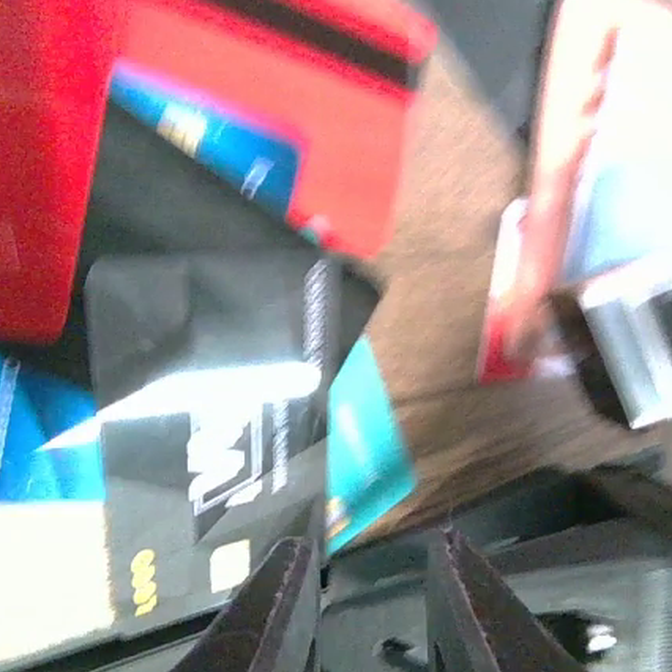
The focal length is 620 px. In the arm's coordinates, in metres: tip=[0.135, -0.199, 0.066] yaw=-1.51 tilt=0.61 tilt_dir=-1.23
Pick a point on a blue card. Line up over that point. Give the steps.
Blue card: at (10, 426)
Spot straight below the gripper: (236, 444)
Gap right in the picture ≈ -0.043 m
Gap up in the picture ≈ 0.016 m
Picture right, in the arm's axes = (cos(yaw), sin(yaw)) = (cos(-1.51), sin(-1.51)) = (0.061, -0.998)
Picture up, in the arm's axes = (-sin(yaw), cos(yaw)) = (0.998, 0.061)
Move = gap right · picture right + gap up · picture up = -0.043 · (0.061, -0.998) + 0.016 · (0.998, 0.061) = (0.013, 0.044) m
Target = tip + move = (0.135, -0.199) + (0.013, 0.044) = (0.148, -0.155) m
Distance to move = √(0.013² + 0.044²) = 0.046 m
Already lined up (within 0.02 m)? 0.046 ≥ 0.02, so no
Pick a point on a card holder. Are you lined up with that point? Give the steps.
Card holder: at (549, 169)
Spot straight below the gripper: (236, 444)
Gap right in the picture ≈ 0.098 m
Gap up in the picture ≈ 0.059 m
Picture right, in the arm's axes = (cos(yaw), sin(yaw)) = (cos(-1.51), sin(-1.51)) = (0.061, -0.998)
Picture up, in the arm's axes = (-sin(yaw), cos(yaw)) = (0.998, 0.061)
Move = gap right · picture right + gap up · picture up = 0.098 · (0.061, -0.998) + 0.059 · (0.998, 0.061) = (0.065, -0.094) m
Target = tip + move = (0.135, -0.199) + (0.065, -0.094) = (0.200, -0.293) m
Distance to move = √(0.065² + (-0.094)²) = 0.114 m
Lined up (within 0.02 m)? 0.114 ≥ 0.02, so no
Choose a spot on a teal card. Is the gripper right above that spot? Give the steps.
Teal card: at (365, 437)
Spot straight below the gripper: (236, 444)
Gap right in the picture ≈ 0.036 m
Gap up in the picture ≈ -0.007 m
Picture right, in the arm's axes = (cos(yaw), sin(yaw)) = (cos(-1.51), sin(-1.51)) = (0.061, -0.998)
Picture up, in the arm's axes = (-sin(yaw), cos(yaw)) = (0.998, 0.061)
Move = gap right · picture right + gap up · picture up = 0.036 · (0.061, -0.998) + (-0.007) · (0.998, 0.061) = (-0.005, -0.036) m
Target = tip + move = (0.135, -0.199) + (-0.005, -0.036) = (0.130, -0.235) m
Distance to move = √((-0.005)² + (-0.036)²) = 0.036 m
Lined up (within 0.02 m)? 0.036 ≥ 0.02, so no
